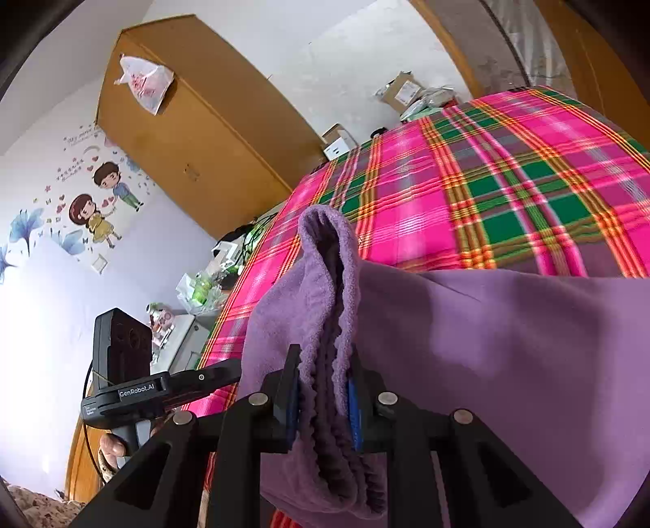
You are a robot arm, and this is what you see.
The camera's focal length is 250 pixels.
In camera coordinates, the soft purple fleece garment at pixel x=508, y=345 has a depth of 11.1 cm.
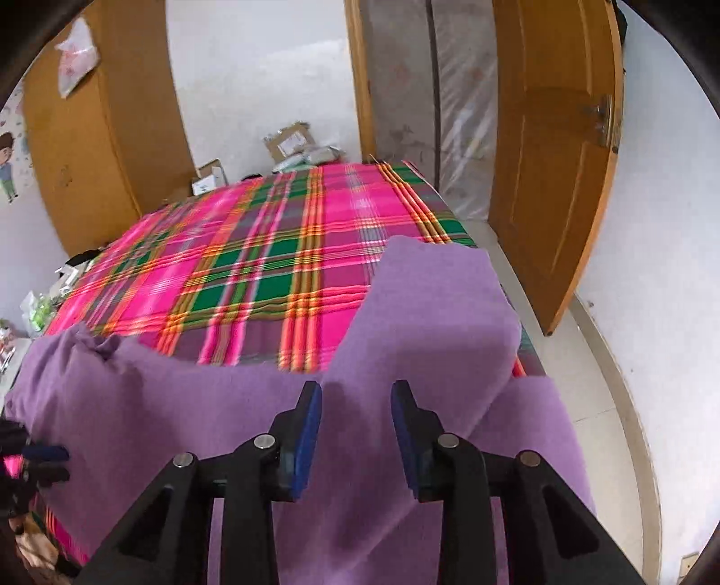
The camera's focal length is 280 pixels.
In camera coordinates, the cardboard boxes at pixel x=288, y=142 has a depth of 107.8 cm.
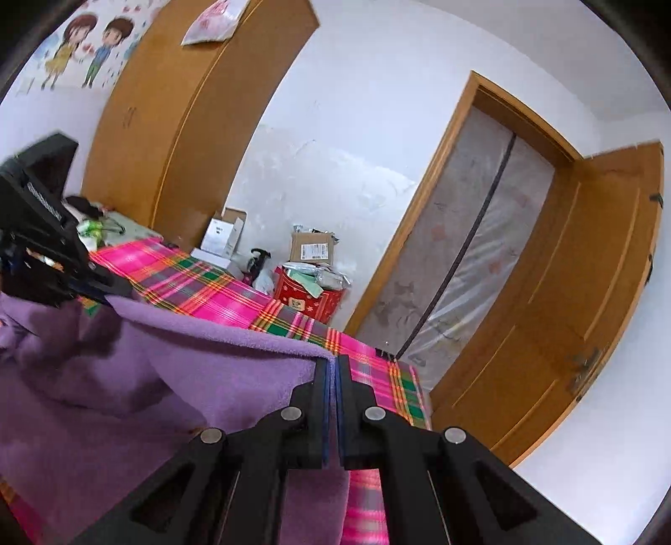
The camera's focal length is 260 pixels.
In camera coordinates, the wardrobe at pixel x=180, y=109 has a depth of 67.5 cm.
